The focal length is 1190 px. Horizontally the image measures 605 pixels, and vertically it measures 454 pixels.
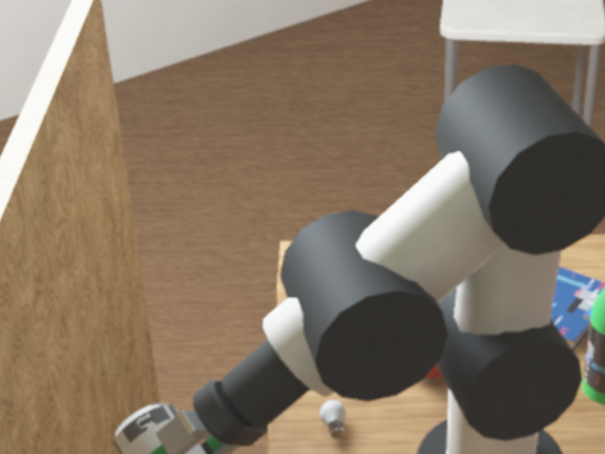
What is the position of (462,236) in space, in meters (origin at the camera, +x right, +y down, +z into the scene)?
(0.124, 0.008, 0.913)

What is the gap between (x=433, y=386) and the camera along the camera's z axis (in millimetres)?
1260

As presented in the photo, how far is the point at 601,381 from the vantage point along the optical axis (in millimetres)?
1207

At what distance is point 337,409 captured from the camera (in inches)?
47.33

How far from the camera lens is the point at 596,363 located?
120.0 cm

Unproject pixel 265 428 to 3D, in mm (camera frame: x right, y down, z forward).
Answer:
(-31, 171, 1007)

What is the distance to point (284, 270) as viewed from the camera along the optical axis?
100.0 centimetres

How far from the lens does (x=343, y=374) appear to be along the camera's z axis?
932 mm

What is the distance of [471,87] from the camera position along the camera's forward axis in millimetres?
942

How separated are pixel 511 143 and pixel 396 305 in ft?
0.499

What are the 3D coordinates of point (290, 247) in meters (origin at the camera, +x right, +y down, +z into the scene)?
(-0.010, 0.017, 0.996)

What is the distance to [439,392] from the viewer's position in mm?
1251

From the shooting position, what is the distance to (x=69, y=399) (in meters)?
1.146
